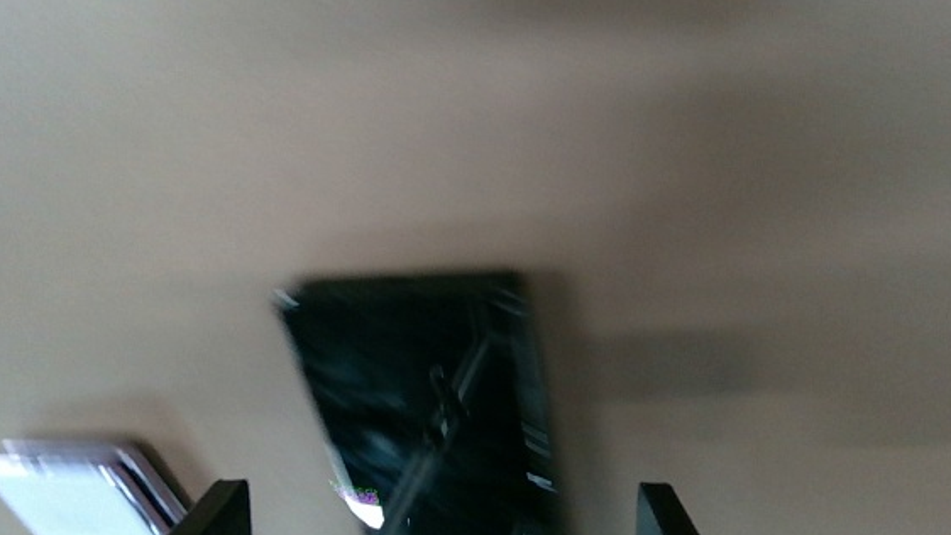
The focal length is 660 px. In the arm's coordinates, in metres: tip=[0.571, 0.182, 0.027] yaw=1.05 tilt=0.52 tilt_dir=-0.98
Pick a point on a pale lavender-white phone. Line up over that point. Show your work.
Pale lavender-white phone: pixel (76, 500)
Where the gripper would land: (475, 409)
Offset right in the picture ≈ -0.163 m
Offset up in the picture ≈ -0.079 m
Picture right, in the arm's axes = (cos(yaw), sin(yaw)) = (cos(1.05), sin(1.05)) = (0.498, 0.867)
Picture up, in the arm's axes = (-sin(yaw), cos(yaw)) = (-0.867, 0.498)
Move = offset right · picture right + offset up · picture up = -0.163 · (0.498, 0.867) + (-0.079) · (-0.867, 0.498) = (-0.013, -0.181) m
Target = tip + move = (0.571, 0.182) + (-0.013, -0.181) = (0.558, 0.001) m
Length of the move = √((-0.013)² + (-0.181)²) = 0.181 m
Lined up already (within 0.02 m)? 0.181 ≥ 0.02, so no
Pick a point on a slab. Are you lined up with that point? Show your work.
Slab: pixel (430, 446)
Where the gripper would land: (475, 409)
Offset right in the picture ≈ -0.015 m
Offset up in the picture ≈ -0.019 m
Picture right, in the arm's axes = (cos(yaw), sin(yaw)) = (cos(1.05), sin(1.05)) = (0.498, 0.867)
Picture up, in the arm's axes = (-sin(yaw), cos(yaw)) = (-0.867, 0.498)
Move = offset right · picture right + offset up · picture up = -0.015 · (0.498, 0.867) + (-0.019) · (-0.867, 0.498) = (0.009, -0.022) m
Target = tip + move = (0.571, 0.182) + (0.009, -0.022) = (0.580, 0.160) m
Length of the move = √(0.009² + (-0.022)²) = 0.024 m
Lined up (within 0.02 m)? 0.024 ≥ 0.02, so no
